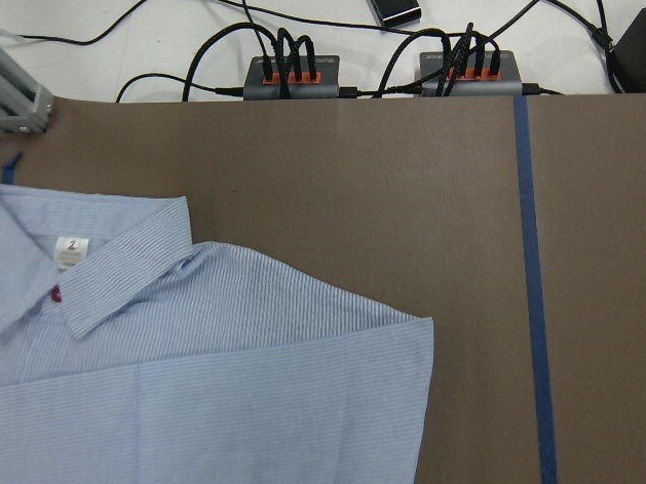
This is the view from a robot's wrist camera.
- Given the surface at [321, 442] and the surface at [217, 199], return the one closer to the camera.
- The surface at [321, 442].
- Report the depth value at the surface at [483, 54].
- About 440 mm.
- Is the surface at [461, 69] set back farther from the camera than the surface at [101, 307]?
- Yes.
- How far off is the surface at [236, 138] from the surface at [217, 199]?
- About 53 mm.
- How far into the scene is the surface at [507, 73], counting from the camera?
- About 459 mm.
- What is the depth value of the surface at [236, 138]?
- About 377 mm.
